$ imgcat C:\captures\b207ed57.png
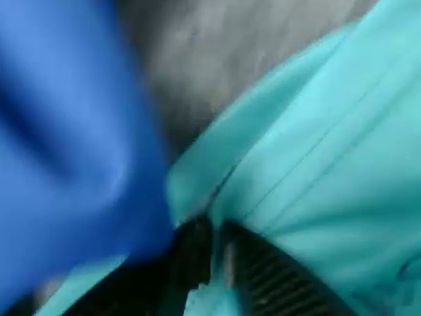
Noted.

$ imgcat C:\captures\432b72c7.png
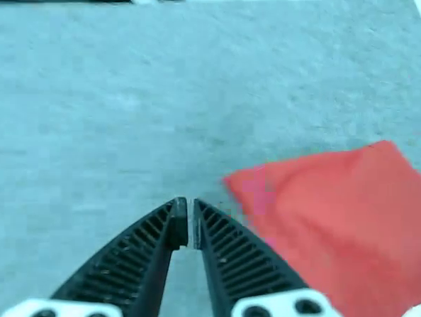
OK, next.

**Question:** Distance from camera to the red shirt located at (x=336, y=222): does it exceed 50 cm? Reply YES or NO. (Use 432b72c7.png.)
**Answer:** NO.

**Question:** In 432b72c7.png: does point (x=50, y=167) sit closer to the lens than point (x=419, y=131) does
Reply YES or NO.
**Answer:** YES.

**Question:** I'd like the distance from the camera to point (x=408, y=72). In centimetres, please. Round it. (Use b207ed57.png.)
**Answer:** 11

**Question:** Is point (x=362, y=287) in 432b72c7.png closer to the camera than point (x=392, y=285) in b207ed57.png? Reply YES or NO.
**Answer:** NO.

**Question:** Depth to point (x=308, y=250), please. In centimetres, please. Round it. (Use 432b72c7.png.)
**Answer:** 25

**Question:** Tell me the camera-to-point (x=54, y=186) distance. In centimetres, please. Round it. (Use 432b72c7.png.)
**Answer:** 24

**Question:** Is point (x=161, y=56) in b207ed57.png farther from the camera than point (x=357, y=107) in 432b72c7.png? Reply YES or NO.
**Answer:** NO.

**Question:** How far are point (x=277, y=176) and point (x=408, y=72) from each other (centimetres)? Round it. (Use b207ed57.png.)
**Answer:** 4

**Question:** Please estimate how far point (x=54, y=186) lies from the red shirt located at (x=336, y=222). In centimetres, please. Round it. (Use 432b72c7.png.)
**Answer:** 22

